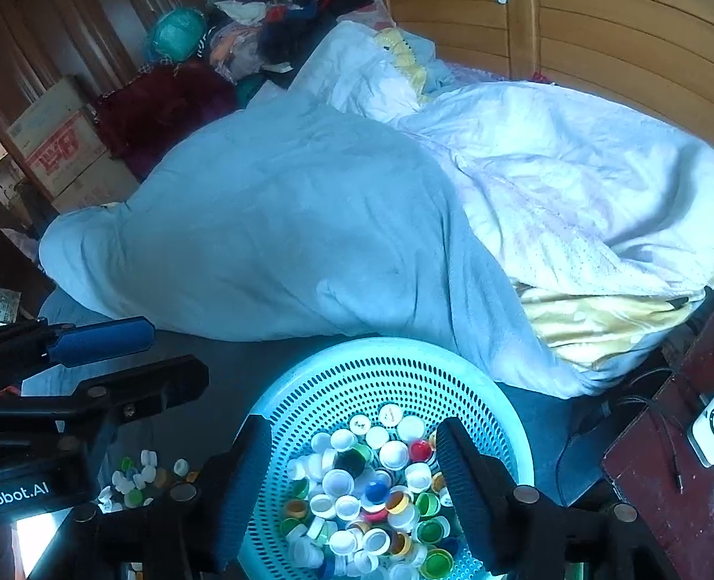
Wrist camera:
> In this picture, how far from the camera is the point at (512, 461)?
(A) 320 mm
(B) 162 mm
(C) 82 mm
(A) 320 mm
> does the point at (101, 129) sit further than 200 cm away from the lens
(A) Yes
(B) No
(B) No
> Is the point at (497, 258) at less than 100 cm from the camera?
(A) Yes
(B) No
(A) Yes
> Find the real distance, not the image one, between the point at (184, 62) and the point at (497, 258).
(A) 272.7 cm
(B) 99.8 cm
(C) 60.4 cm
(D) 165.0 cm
(D) 165.0 cm
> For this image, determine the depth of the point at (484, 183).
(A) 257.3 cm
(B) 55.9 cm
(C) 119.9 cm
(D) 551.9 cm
(B) 55.9 cm
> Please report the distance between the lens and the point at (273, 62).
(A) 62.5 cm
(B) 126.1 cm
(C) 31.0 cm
(B) 126.1 cm
